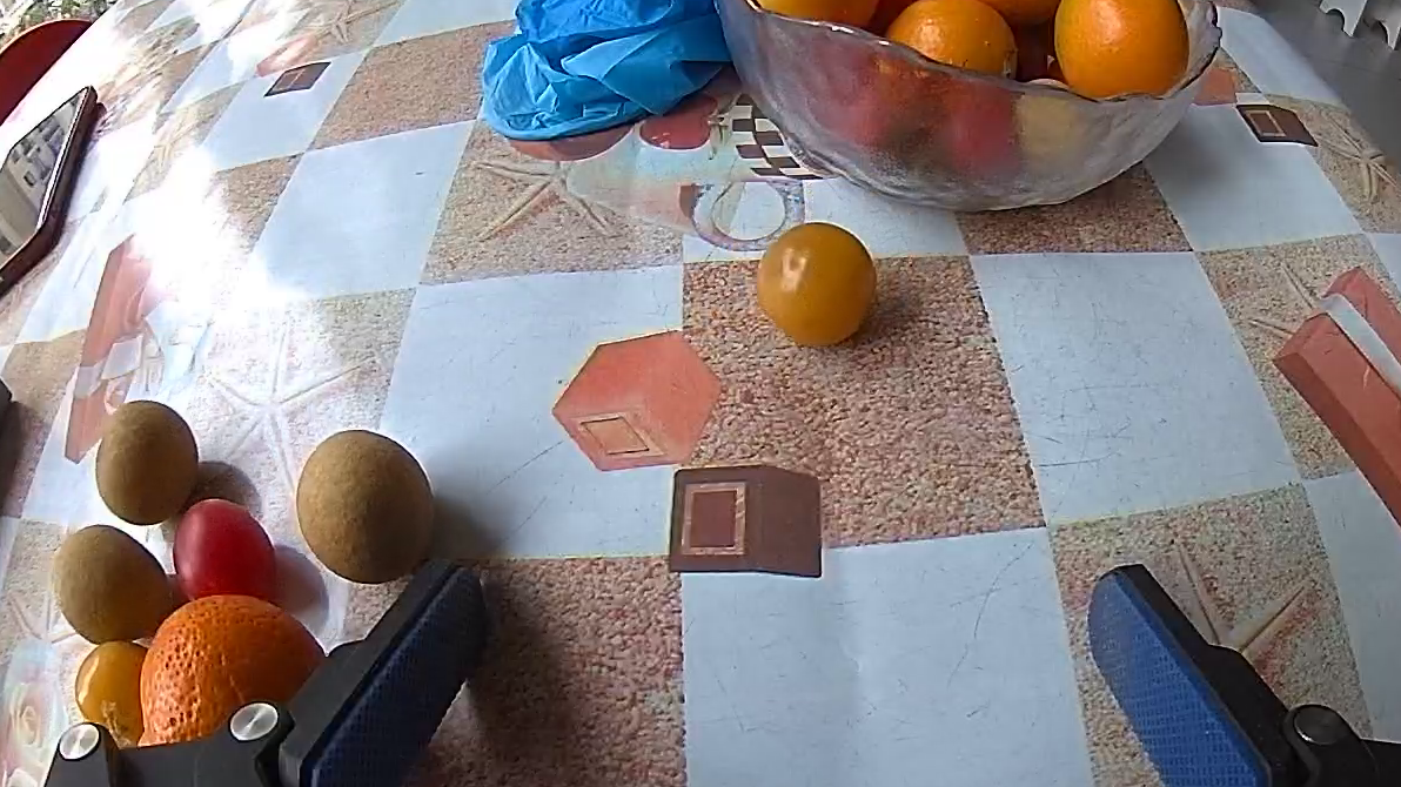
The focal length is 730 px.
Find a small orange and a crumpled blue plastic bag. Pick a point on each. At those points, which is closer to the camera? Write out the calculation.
Small orange: at (815, 281), depth ≈ 13.2 cm
Crumpled blue plastic bag: at (612, 17), depth ≈ 17.6 cm
Comparison: 13.2 < 17.6
Closer: small orange
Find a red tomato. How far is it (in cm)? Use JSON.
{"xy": [225, 551], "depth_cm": 9.8}
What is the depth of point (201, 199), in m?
0.180
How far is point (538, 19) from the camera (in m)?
0.184
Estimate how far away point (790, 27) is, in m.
0.127
